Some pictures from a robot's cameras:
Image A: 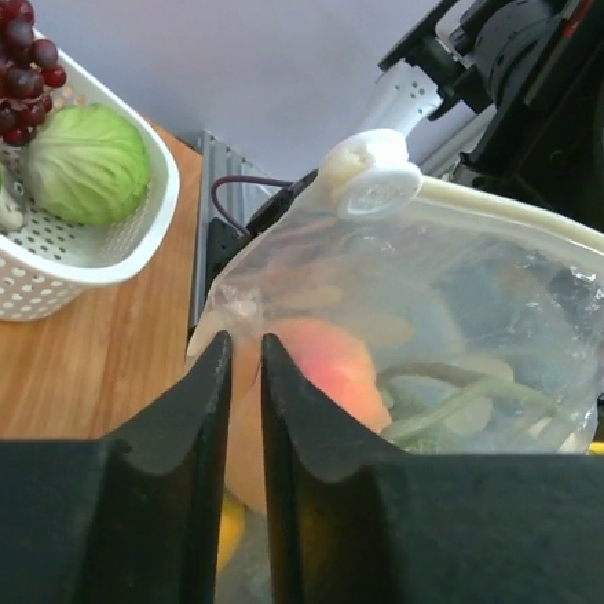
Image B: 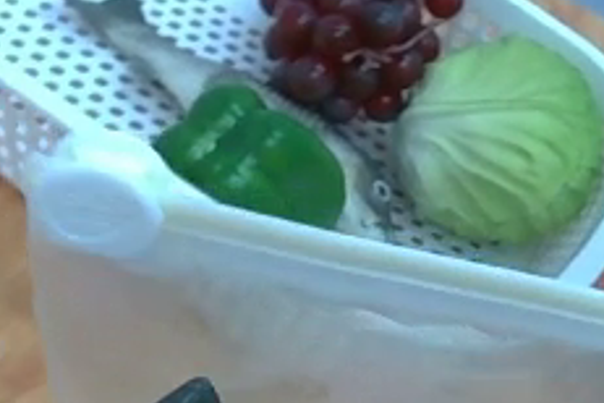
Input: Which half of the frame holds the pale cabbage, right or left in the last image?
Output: right
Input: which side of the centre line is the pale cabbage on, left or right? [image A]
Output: left
